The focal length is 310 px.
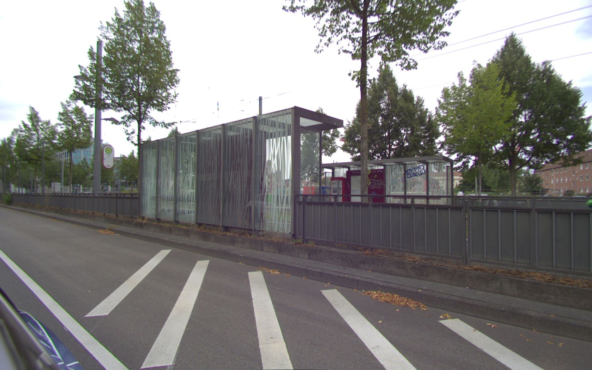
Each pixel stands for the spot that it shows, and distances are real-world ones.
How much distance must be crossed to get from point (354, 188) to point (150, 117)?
12.0 m

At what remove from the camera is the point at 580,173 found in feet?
250

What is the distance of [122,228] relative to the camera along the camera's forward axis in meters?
11.0

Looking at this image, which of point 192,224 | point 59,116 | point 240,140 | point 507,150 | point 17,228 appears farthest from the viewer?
point 507,150

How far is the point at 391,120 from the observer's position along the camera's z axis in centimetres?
3197

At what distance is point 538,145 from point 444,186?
33.7 ft

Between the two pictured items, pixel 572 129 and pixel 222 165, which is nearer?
pixel 222 165

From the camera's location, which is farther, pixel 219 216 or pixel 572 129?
pixel 572 129

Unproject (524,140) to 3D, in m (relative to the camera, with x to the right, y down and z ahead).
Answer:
(16.11, -2.91, 21.29)

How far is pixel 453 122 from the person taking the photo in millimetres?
14436

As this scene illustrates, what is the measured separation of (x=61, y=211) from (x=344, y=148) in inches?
887

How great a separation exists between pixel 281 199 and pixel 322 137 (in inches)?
66.8

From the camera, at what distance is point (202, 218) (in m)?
8.54

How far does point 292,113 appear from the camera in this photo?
6496 millimetres

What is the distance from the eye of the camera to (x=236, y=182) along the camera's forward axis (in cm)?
762

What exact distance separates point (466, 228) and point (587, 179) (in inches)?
3817

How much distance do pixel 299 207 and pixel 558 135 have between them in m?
22.5

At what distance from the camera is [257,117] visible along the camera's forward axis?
23.0 feet

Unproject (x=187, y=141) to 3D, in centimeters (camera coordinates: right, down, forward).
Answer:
(-326, -132, 969)

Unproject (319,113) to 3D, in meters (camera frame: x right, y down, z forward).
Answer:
(0.62, -1.51, 6.81)

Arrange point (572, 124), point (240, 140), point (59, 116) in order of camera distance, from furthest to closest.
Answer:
point (572, 124) > point (59, 116) > point (240, 140)

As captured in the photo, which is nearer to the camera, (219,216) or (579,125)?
(219,216)

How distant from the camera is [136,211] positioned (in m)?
11.1
